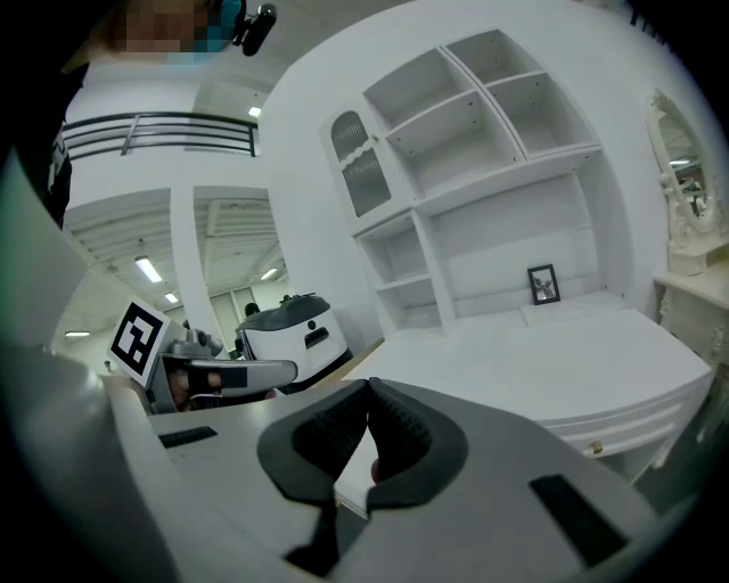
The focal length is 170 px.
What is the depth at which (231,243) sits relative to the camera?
2.985m

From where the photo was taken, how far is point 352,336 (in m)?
1.345

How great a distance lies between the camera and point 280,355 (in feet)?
2.641

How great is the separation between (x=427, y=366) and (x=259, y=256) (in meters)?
5.103

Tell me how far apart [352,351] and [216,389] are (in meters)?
1.325

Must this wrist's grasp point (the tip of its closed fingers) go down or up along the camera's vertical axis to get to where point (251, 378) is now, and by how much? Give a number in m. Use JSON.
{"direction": "down", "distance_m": 0.029}

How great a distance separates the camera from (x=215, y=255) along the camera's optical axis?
3162 millimetres

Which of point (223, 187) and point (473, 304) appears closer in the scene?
point (473, 304)

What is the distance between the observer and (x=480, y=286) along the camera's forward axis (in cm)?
72.8

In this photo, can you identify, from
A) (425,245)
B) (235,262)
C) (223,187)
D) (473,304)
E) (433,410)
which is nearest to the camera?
(433,410)

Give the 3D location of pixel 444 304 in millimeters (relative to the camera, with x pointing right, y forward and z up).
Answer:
(305, 643, -47)

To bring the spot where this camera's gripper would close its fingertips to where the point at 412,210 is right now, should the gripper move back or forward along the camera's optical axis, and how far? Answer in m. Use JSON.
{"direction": "forward", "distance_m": 0.482}

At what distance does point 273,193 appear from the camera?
1611mm

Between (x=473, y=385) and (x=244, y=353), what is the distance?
1249mm

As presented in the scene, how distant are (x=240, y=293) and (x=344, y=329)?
18.734 feet

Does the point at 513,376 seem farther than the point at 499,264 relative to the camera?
No

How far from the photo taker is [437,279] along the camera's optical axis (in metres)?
0.628

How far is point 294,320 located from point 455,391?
0.788m

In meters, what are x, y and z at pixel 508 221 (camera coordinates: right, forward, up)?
(0.611, 0.591, 0.308)

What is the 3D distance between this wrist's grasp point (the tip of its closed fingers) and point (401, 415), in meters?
0.041

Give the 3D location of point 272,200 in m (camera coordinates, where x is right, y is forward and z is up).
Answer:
(-1.054, 1.655, 1.026)

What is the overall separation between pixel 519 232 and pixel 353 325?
3.842 feet

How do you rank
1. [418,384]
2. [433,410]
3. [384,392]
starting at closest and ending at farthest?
1. [433,410]
2. [384,392]
3. [418,384]

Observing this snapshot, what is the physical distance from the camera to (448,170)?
663 millimetres

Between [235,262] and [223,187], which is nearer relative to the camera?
[223,187]

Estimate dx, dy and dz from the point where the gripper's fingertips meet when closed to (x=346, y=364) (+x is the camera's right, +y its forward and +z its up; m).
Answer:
(-0.099, 0.752, -0.326)

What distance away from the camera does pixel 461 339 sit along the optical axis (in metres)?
0.585
